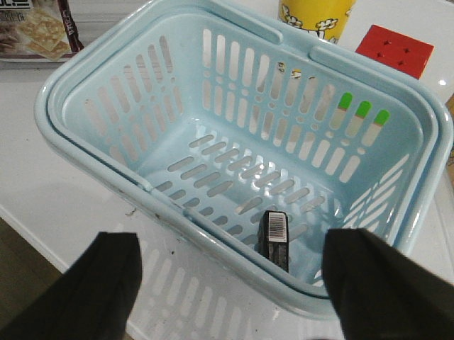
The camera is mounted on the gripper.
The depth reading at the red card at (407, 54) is 46 cm.
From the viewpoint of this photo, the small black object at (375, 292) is 8 cm away.
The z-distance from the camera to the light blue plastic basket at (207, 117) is 50 cm.
